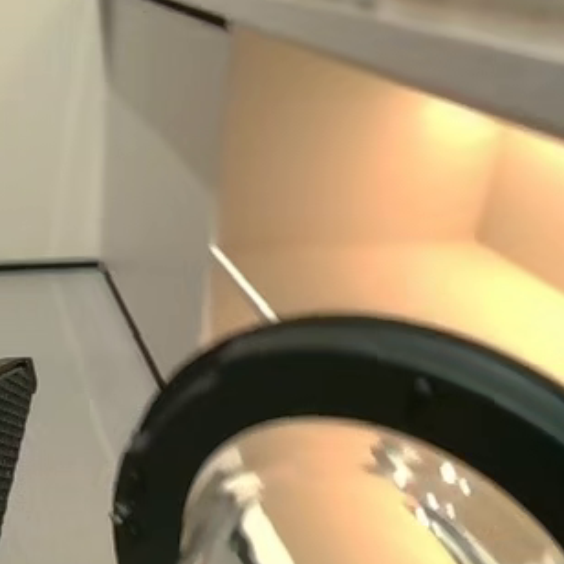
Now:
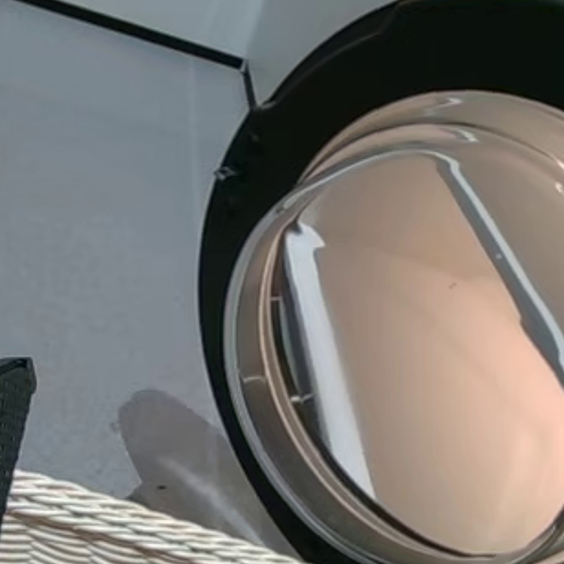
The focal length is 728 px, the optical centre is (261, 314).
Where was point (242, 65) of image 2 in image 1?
[99, 265]
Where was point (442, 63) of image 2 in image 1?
[272, 397]
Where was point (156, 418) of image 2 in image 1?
out of view
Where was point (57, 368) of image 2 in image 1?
out of view
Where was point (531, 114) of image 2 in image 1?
[361, 434]
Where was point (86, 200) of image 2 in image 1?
out of view
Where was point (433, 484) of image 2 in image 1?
out of view
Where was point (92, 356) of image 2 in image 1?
out of view
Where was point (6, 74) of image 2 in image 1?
out of view
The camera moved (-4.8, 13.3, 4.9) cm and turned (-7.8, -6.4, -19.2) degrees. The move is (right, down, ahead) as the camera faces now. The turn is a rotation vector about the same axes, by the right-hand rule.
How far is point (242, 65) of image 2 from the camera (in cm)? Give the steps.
Match in image 1: (99, 265)
Lens distortion: small
Without the rotation = (99, 265) rotated by (7.8, 6.4, 19.2) degrees = (220, 130)
Shift in y = 130 - 65 = 65 px
Pixels from centre = 130 - 314 = -184 px
Depth = (focal length × move down - pixels from centre × move ahead) / shift = (728 × 13.3 - (-184) × 4.9) / 65 = (9682.4 - (-901.6)) / 65 = 10584 / 65 = 162.8 cm
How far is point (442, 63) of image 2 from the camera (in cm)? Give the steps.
Match in image 1: (272, 397)
Lens distortion: small
Without the rotation = (272, 397) rotated by (7.8, 6.4, 19.2) degrees = (341, 312)
Shift in y = 312 - 63 = 249 px
Pixels from centre = 312 - 314 = -2 px
Depth = (focal length × move down - pixels from centre × move ahead) / shift = (728 × 13.3 - (-2) × 4.9) / 249 = (9682.4 - (-9.8)) / 249 = 9692.2 / 249 = 38.9 cm
